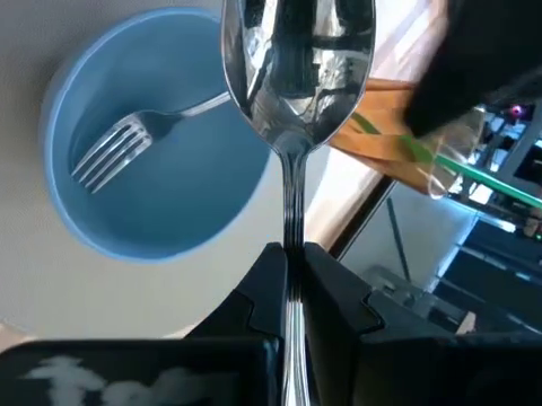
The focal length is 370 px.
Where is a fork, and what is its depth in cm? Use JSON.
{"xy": [145, 125], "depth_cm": 24.0}
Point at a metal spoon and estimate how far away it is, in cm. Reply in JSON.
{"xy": [297, 43], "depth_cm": 9.0}
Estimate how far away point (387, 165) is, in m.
0.302
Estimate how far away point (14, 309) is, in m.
0.255
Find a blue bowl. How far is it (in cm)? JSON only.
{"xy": [177, 196], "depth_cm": 27.3}
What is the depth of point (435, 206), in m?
3.676
